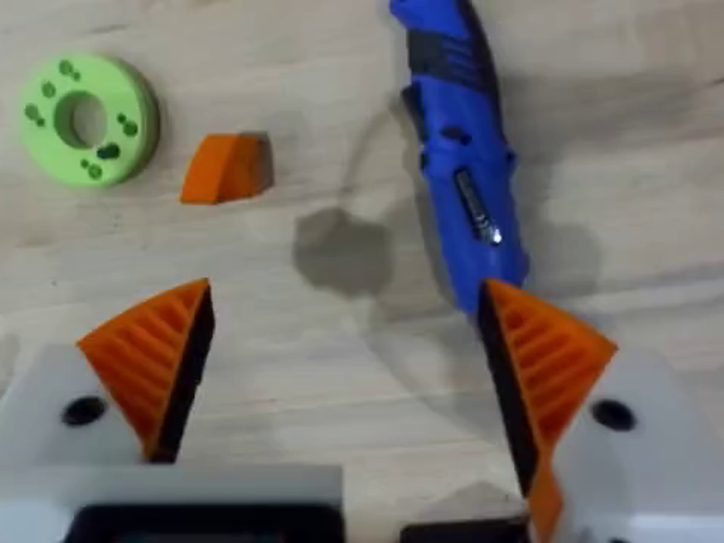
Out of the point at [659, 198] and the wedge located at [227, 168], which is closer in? the wedge located at [227, 168]
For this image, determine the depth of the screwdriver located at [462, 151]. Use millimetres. roughly 315 mm
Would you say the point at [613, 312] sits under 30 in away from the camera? yes
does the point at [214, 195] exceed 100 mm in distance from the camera yes
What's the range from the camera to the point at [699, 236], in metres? roughly 0.353 m
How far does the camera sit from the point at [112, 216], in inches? roughly 15.0 in
